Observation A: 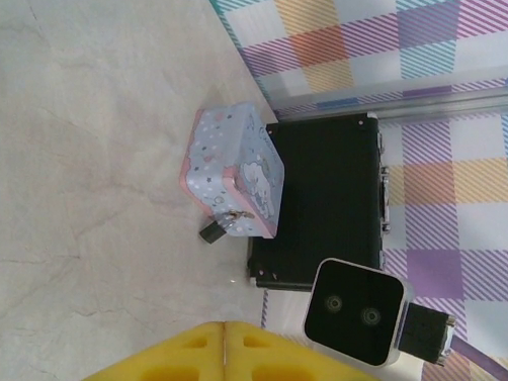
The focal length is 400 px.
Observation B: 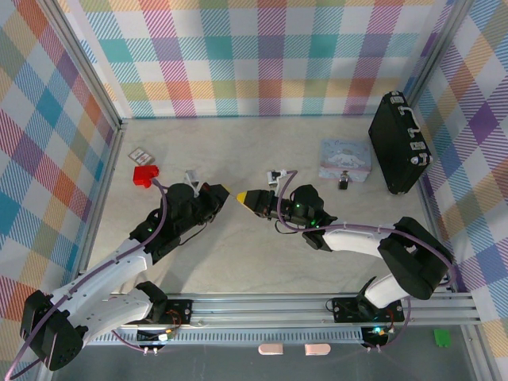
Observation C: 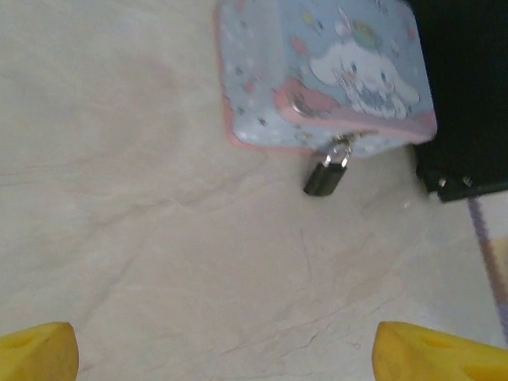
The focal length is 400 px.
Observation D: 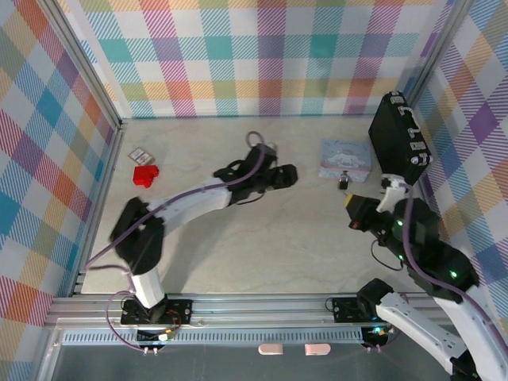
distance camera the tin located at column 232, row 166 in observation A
Around 469 mm.
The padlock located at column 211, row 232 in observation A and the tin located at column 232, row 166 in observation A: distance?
Looks like 112 mm.
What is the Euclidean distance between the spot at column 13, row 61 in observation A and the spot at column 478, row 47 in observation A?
716 mm or so.
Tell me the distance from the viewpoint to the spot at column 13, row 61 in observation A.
The depth is 280 mm.
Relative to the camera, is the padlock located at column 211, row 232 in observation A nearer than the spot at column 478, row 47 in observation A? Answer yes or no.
Yes.
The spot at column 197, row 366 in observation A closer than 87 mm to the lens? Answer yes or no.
Yes.
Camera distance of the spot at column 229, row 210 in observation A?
It's about 532 mm away.
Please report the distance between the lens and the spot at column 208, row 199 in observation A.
I'd say 513 mm.
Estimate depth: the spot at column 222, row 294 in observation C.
Its depth is about 276 mm.
